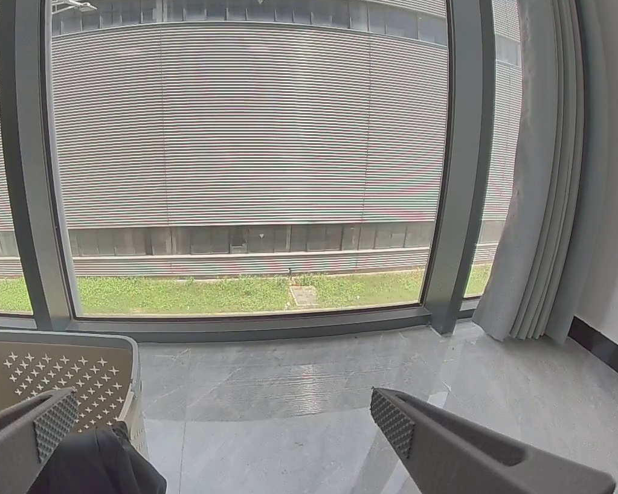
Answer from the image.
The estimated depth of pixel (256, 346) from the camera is 108 centimeters.
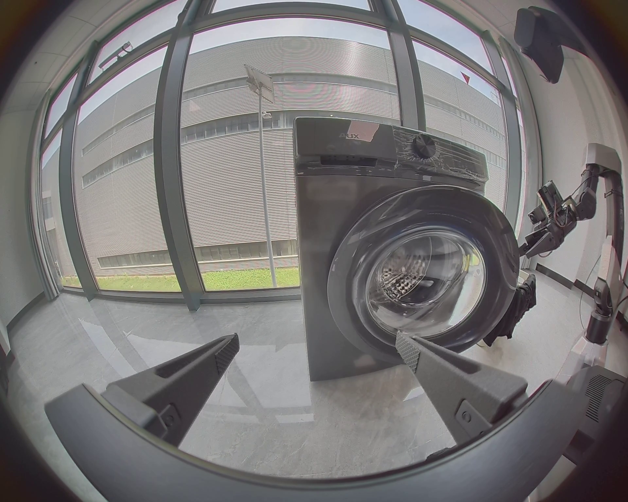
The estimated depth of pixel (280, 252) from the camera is 107 centimeters.
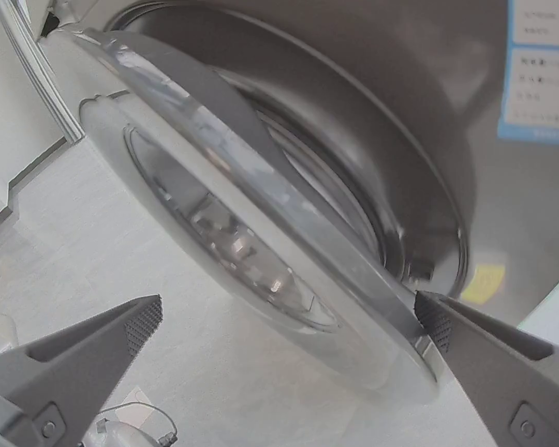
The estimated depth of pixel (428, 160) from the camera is 11 centimeters.
